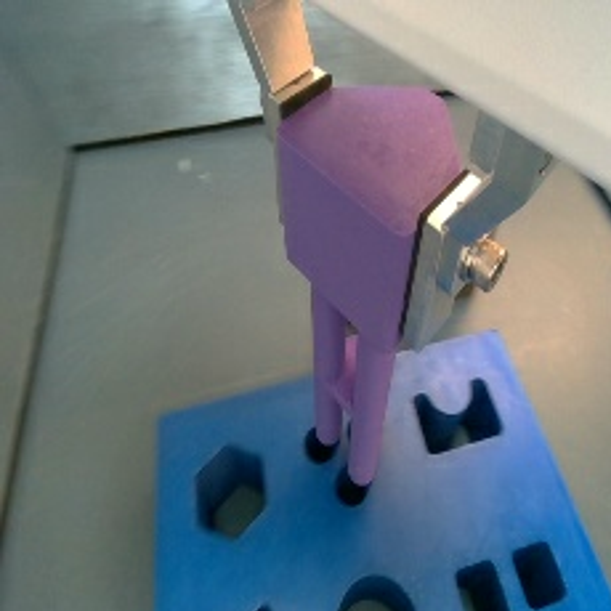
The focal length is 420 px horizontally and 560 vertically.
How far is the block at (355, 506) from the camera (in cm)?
23.6
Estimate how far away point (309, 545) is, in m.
0.223
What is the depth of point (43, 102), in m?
0.431
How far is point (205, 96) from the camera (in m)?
0.458
